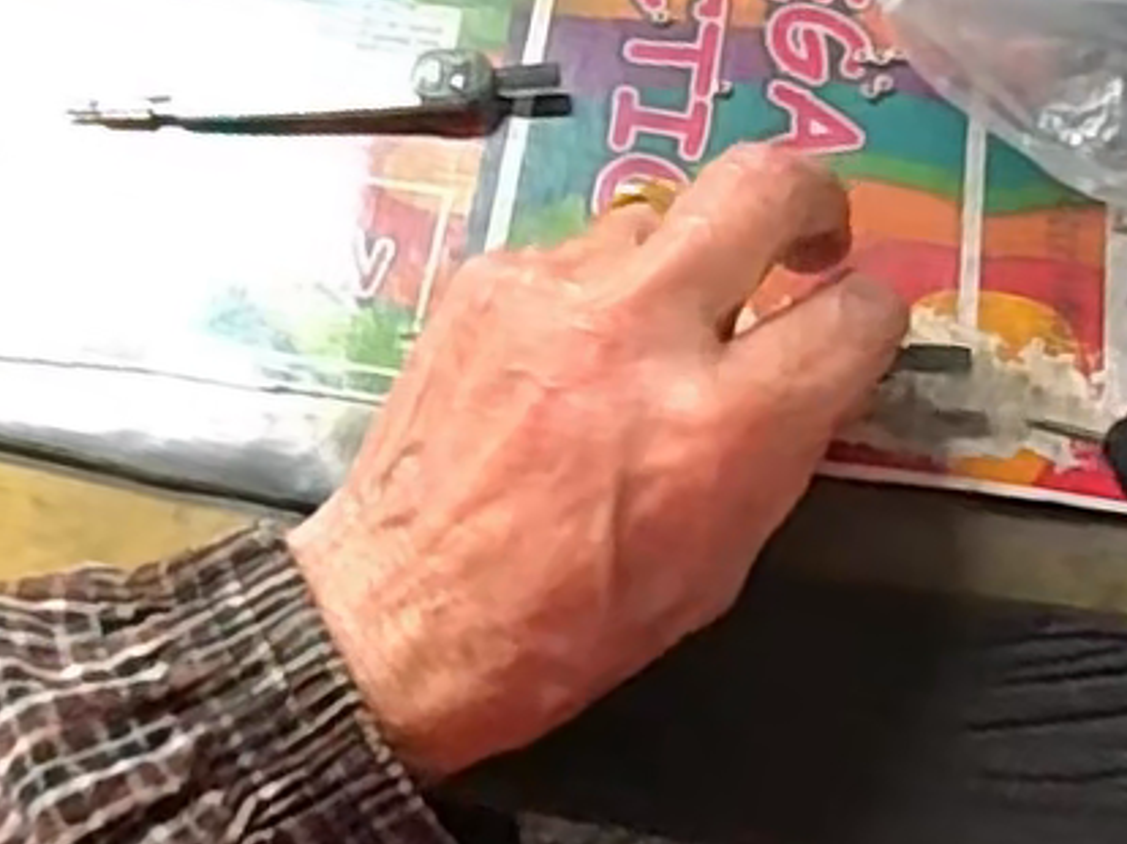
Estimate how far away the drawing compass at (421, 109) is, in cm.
34.9
